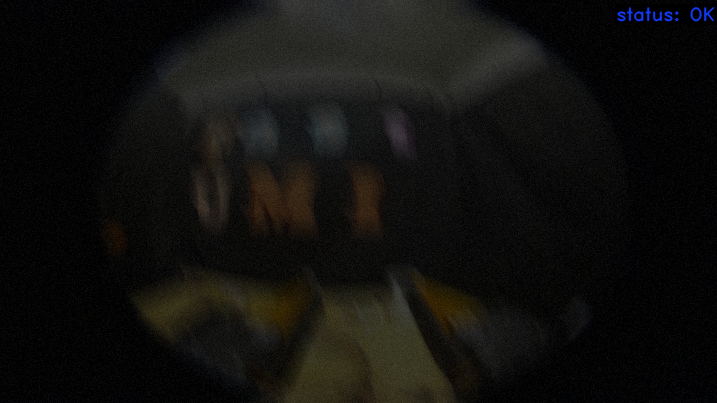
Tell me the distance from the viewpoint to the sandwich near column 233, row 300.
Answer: 46.0 cm
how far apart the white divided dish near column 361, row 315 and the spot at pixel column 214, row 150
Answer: 119.0 cm
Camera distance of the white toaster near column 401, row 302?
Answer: 42.4 cm
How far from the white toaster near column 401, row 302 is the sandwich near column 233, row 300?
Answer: 60.3 cm
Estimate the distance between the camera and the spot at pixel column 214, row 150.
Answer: 73.8 cm
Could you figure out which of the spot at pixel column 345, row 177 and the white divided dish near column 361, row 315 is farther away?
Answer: The spot at pixel column 345, row 177
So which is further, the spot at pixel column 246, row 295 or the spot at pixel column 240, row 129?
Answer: The spot at pixel column 240, row 129
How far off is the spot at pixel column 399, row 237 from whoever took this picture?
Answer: 82.8 cm
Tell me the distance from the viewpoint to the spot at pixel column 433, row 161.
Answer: 87.3 cm
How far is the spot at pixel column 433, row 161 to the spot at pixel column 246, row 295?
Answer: 115.1 cm
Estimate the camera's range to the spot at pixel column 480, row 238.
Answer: 69.2 cm
